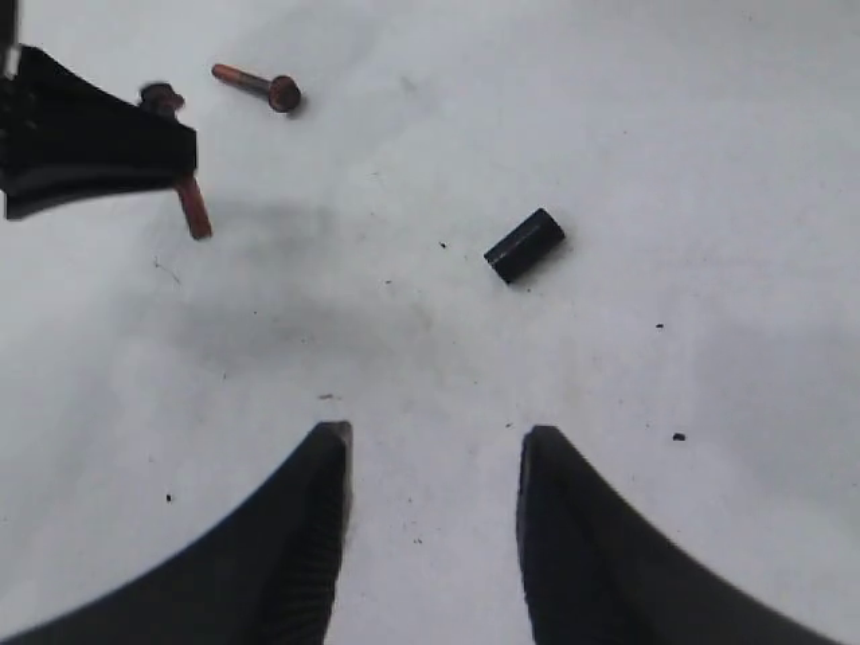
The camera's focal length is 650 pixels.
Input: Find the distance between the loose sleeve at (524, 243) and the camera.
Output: Close to 11.0 in.
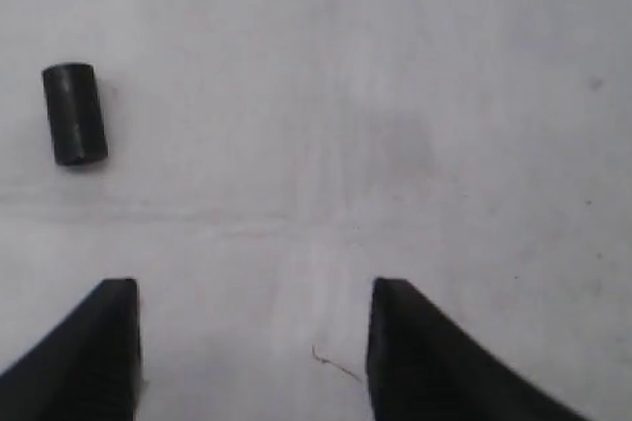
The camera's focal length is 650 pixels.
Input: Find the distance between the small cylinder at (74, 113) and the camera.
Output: Close to 8.9 in.
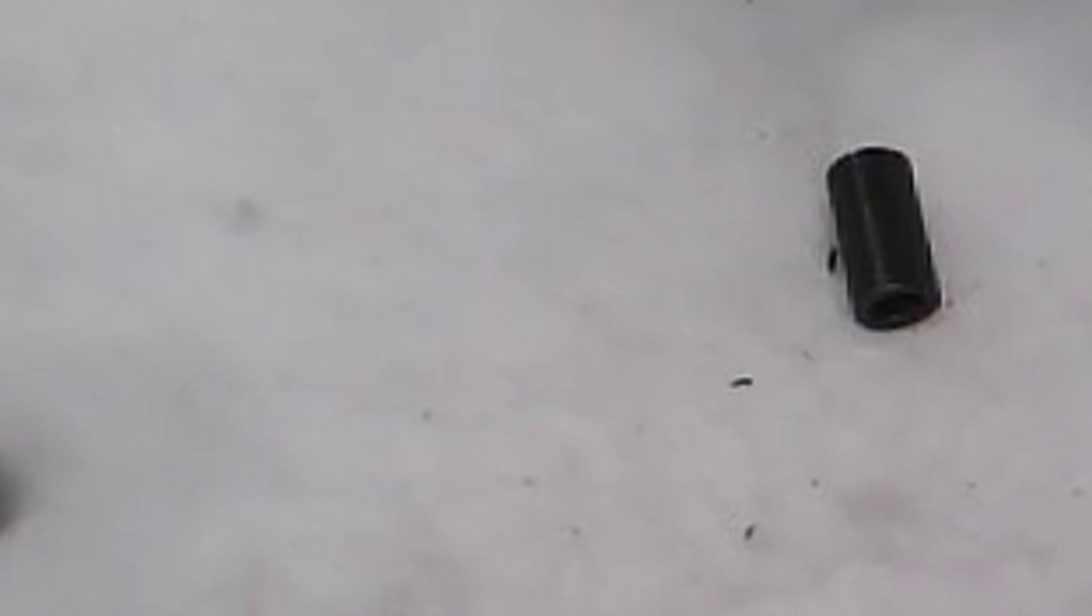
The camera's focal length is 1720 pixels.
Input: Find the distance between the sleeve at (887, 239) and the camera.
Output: Close to 13.3 in.
